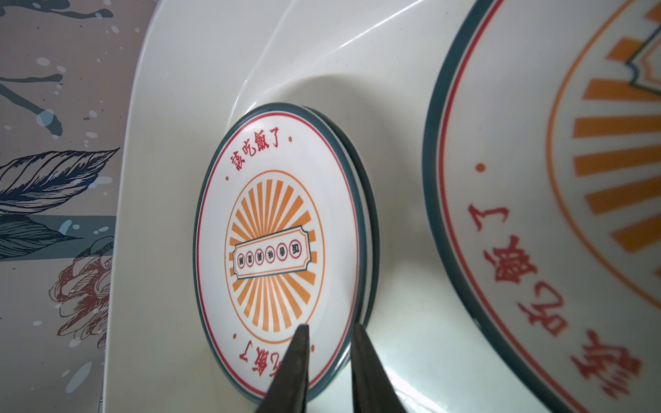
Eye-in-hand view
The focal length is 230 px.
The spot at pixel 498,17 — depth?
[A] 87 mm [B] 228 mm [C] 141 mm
[A]
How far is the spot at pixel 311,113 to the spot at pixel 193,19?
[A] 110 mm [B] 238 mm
[A]
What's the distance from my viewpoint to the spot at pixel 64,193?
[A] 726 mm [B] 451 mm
[B]
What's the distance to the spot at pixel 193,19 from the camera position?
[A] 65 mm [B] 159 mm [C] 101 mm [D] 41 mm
[B]
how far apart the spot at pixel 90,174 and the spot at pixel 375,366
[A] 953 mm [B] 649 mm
[B]
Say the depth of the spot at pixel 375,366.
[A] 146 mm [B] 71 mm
[B]
